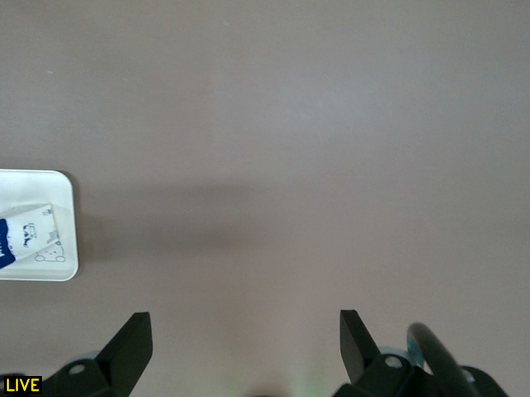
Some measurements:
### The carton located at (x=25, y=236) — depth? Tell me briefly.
53.2 cm, roughly.

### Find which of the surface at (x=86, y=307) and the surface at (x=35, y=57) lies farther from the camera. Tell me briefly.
It would be the surface at (x=86, y=307).

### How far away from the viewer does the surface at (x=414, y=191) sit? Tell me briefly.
Somewhere near 60.5 cm.

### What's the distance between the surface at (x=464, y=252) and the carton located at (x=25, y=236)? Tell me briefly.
It comes to 80.1 cm.

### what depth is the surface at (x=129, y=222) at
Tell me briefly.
The camera is 61.6 cm from the surface at (x=129, y=222).

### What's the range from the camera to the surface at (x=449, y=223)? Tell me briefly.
It's 61.7 cm away.

